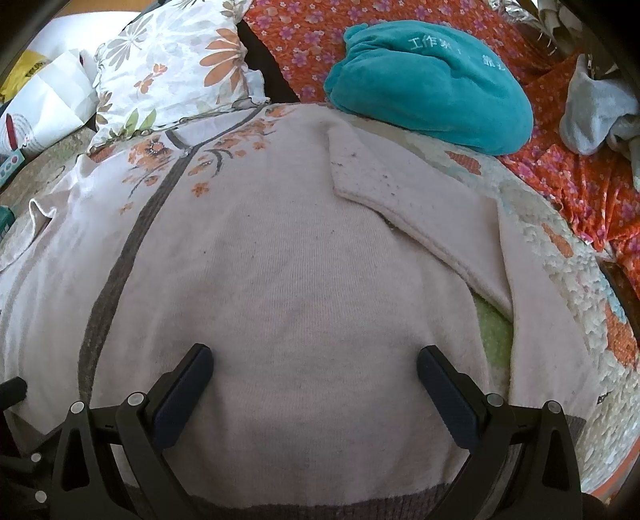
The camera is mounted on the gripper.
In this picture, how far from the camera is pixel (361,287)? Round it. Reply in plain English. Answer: The depth is 13 cm.
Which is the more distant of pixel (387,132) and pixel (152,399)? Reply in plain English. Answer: The farther one is pixel (387,132).
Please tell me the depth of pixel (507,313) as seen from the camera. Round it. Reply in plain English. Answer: 12 cm, roughly.
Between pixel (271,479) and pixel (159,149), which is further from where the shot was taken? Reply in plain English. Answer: Pixel (159,149) is the more distant one.
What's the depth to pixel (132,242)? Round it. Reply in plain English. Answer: 14 cm, roughly.
